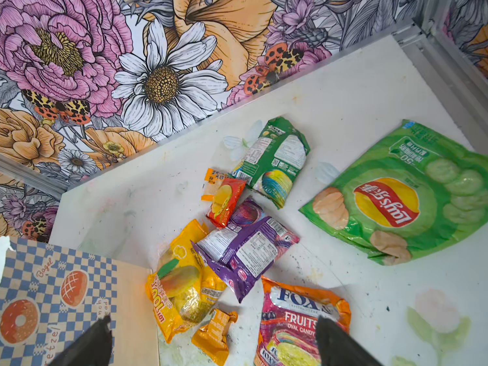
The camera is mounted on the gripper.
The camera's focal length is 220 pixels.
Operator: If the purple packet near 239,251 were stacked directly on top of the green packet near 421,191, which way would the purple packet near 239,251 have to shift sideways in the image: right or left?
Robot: right
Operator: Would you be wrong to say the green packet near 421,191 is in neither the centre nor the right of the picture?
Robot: yes
